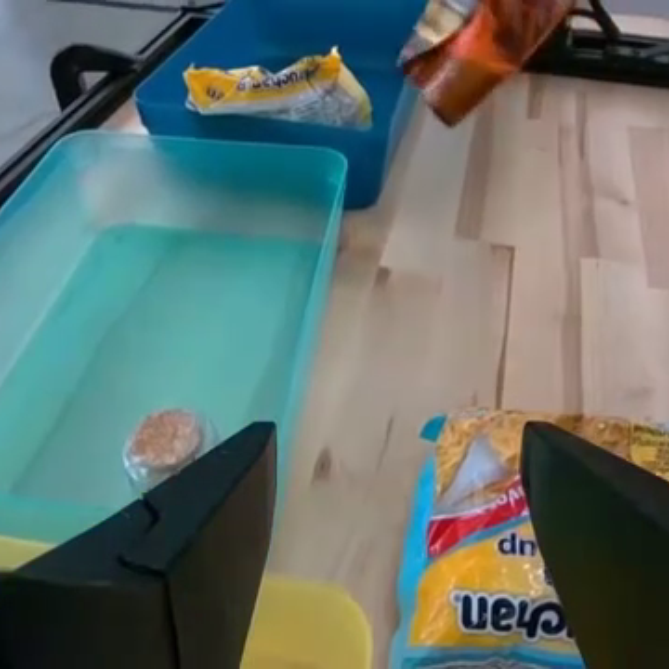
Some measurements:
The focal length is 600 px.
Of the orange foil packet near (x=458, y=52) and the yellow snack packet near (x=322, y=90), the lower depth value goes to the orange foil packet.
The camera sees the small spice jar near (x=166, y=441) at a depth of two hundred forty millimetres.
